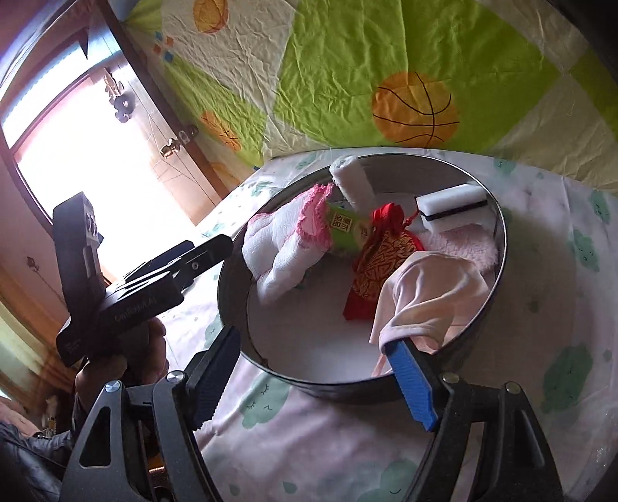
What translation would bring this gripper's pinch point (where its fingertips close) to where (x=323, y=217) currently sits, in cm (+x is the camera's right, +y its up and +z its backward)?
(0.8, 7.5, -5.9)

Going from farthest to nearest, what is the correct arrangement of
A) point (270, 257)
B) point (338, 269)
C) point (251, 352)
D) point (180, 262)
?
point (338, 269), point (270, 257), point (251, 352), point (180, 262)

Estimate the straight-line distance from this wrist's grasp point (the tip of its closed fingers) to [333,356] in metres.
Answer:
0.075

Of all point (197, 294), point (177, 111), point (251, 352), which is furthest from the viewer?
point (177, 111)

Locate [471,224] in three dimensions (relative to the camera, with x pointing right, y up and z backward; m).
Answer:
(0.135, 0.035, -0.166)

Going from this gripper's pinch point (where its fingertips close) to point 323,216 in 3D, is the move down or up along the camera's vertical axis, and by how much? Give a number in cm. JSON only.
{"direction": "up", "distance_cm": 7.7}

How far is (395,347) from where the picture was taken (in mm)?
103

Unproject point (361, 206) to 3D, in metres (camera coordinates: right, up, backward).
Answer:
(0.058, 0.070, -0.270)

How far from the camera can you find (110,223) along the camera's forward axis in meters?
0.879

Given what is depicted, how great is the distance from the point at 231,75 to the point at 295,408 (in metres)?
0.621

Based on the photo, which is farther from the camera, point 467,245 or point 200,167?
point 200,167

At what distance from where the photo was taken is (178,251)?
0.760 ft

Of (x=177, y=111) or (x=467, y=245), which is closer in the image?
(x=467, y=245)

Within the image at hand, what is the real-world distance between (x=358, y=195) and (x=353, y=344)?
0.163 metres

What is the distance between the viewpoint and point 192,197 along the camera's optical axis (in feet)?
3.369

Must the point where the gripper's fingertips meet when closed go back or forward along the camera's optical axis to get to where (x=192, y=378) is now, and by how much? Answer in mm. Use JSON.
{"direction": "back", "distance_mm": 57}

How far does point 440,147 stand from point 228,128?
1.840 ft

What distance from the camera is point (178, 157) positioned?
2.486 ft

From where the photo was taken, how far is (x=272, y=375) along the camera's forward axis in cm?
13.5

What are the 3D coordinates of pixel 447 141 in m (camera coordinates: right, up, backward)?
(0.222, 0.203, -0.303)

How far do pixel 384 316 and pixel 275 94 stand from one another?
0.478 m

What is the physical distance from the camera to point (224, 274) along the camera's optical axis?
0.235 meters

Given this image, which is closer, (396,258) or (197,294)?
(396,258)

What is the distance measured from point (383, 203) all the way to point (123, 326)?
0.303m

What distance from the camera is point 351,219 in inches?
9.48

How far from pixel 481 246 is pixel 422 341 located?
0.360ft

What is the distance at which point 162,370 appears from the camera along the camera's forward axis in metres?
0.162
